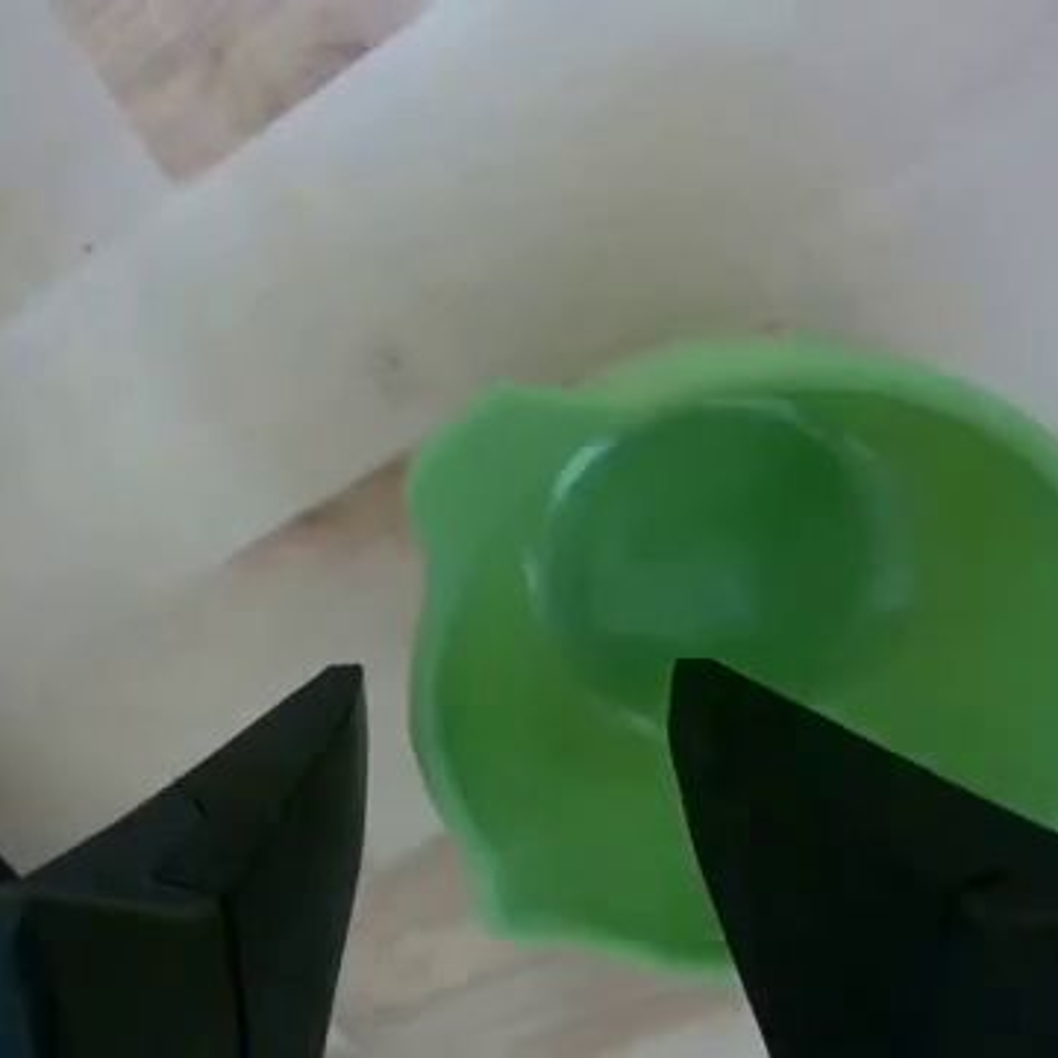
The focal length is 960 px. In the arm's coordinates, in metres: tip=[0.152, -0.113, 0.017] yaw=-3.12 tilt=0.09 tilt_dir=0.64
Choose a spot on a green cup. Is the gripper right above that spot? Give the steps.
Green cup: pixel (803, 662)
Spot straight below the gripper: (516, 669)
Offset right in the picture ≈ 0.037 m
Offset up in the picture ≈ -0.004 m
Picture right, in the arm's axes = (cos(yaw), sin(yaw)) = (cos(-3.12), sin(-3.12)) = (-1.000, -0.022)
Picture up, in the arm's axes = (-sin(yaw), cos(yaw)) = (0.022, -1.000)
Move = offset right · picture right + offset up · picture up = 0.037 · (-1.000, -0.022) + (-0.004) · (0.022, -1.000) = (-0.037, 0.003) m
Target = tip + move = (0.152, -0.113) + (-0.037, 0.003) = (0.115, -0.110) m
Length of the move = √((-0.037)² + 0.003²) = 0.037 m
Lined up (within 0.02 m)? 0.037 ≥ 0.02, so no
